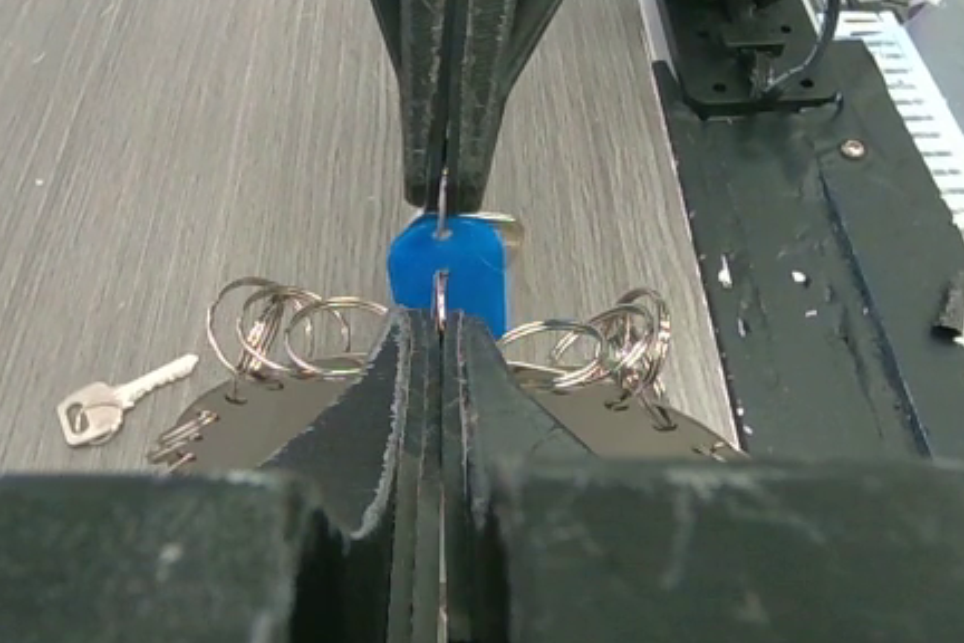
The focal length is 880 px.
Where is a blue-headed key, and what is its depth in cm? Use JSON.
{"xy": [447, 269], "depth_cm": 15.0}
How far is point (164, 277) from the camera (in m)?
0.358
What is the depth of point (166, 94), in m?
0.433
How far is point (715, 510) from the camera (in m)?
0.034
